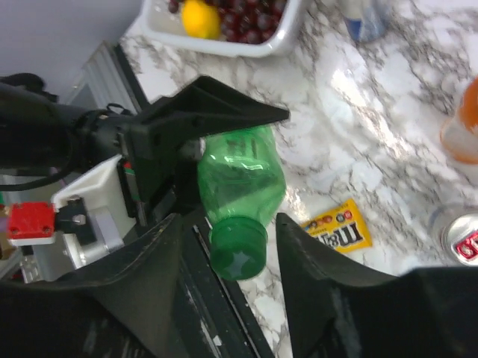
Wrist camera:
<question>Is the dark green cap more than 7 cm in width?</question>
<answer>no</answer>
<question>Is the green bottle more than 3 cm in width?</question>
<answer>yes</answer>
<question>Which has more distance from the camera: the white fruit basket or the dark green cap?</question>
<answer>white fruit basket</answer>
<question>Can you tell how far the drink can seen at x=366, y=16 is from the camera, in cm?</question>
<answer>33.2</answer>
